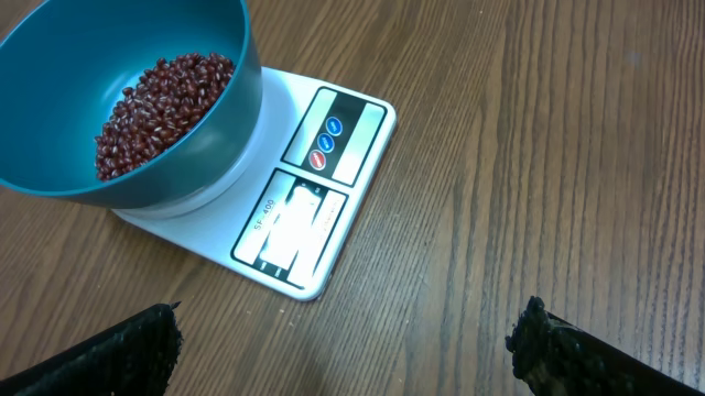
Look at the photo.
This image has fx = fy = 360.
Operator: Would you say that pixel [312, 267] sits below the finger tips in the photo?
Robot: No.
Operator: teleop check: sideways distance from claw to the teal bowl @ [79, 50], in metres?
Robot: 0.191 metres to the left.
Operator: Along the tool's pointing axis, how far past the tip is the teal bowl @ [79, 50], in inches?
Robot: 7.8 inches.
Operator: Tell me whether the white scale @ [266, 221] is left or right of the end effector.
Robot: Left.
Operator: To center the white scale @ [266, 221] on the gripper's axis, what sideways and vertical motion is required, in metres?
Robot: 0.057 metres to the left; 0.045 metres down.
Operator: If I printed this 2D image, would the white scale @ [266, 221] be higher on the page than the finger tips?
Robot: Yes.
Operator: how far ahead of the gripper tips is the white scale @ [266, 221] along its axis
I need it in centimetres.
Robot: 13.4 centimetres.
